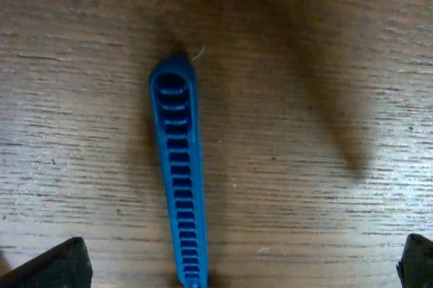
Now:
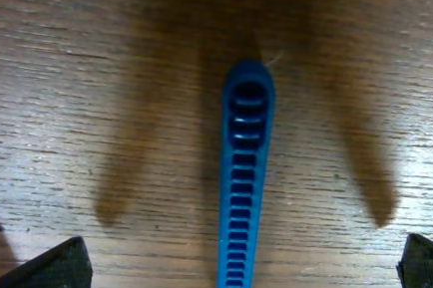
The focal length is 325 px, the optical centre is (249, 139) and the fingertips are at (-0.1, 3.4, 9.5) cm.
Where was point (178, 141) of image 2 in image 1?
[126, 130]
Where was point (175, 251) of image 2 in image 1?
[138, 234]
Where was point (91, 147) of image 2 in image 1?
[51, 139]
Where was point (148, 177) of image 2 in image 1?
[104, 165]
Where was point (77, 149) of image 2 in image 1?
[39, 141]
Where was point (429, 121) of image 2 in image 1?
[350, 104]
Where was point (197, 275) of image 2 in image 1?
[162, 257]
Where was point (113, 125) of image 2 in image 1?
[67, 118]
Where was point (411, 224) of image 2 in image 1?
[352, 203]
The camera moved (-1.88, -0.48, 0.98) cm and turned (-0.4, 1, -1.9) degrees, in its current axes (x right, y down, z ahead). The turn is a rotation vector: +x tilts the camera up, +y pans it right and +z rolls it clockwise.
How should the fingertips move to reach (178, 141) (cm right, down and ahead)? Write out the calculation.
Match in image 1: (126, 130)
Lens distortion: small
With the camera's turn undone = (126, 130) rotated by (0.4, -1, 1.9) degrees = (120, 123)
Parallax in x = 120 − 178 = -58 px
Pixels from centre = 120 − 249 = -129 px
Depth = (focal length × move right − pixels from centre × move ahead) ÷ parallax = (325 × (-1.88) − (-129) × 0.98) ÷ (-58) = (-611 − (-126.42)) ÷ (-58) = -484.58 ÷ (-58) = 8.4 cm
Right of the camera = (x − centre x) × depth ÷ focal length = (178 − 249) × 8.4 ÷ 325 = -1.8 cm
Down from the camera = (y − centre y) × depth ÷ focal length = (141 − 139) × 8.4 ÷ 325 = 0.1 cm
From the fingertips = (right, down, depth) − fingertips = (-1.8, 0.1, 8.4) − (-0.1, 3.4, 9.5) = (-1.7, -3.3, -1.1) cm
Between the fingers? no
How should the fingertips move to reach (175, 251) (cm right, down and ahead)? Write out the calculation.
Match in image 1: (138, 234)
Lens distortion: small
With the camera's turn undone = (138, 234) rotated by (0.4, -1, 1.9) degrees = (129, 228)
Parallax in x = 129 − 175 = -46 px
Pixels from centre = 129 − 249 = -120 px
Depth = (focal length × move right − pixels from centre × move ahead) ÷ parallax = (325 × (-1.88) − (-120) × 0.98) ÷ (-46) = (-611 − (-117.6)) ÷ (-46) = -493.4 ÷ (-46) = 10.7 cm
Right of the camera = (x − centre x) × depth ÷ focal length = (175 − 249) × 10.7 ÷ 325 = -2.4 cm
Down from the camera = (y − centre y) × depth ÷ focal length = (251 − 139) × 10.7 ÷ 325 = 3.7 cm
From the fingertips = (right, down, depth) − fingertips = (-2.4, 3.7, 10.7) − (-0.1, 3.4, 9.5) = (-2.3, 0.3, 1.2) cm
Between the fingers? maybe
